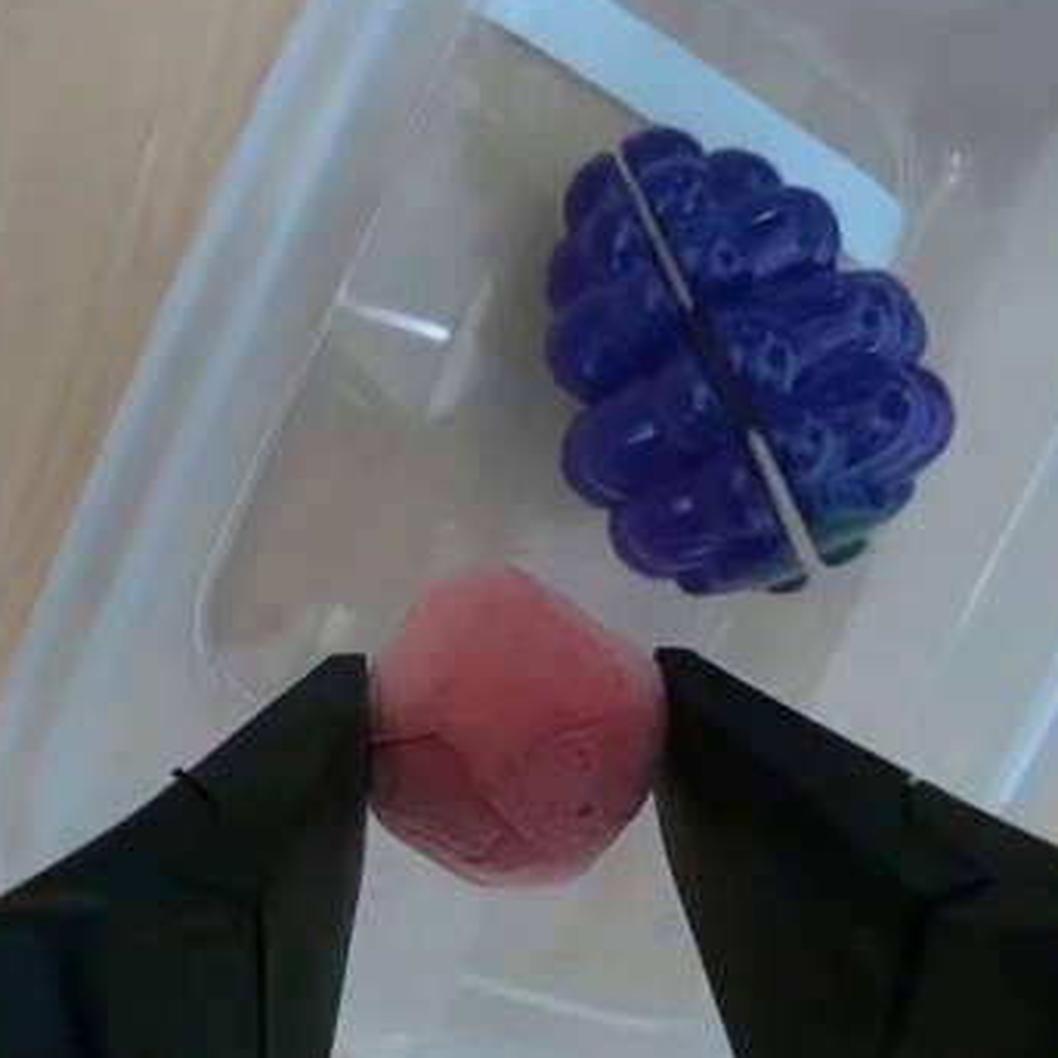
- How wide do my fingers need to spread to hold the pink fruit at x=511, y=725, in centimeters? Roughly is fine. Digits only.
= 3
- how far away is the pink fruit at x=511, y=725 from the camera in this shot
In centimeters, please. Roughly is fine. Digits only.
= 9
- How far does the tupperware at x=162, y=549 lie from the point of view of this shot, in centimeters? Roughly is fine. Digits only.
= 15
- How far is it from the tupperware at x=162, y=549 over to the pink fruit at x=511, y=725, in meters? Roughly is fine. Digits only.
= 0.07
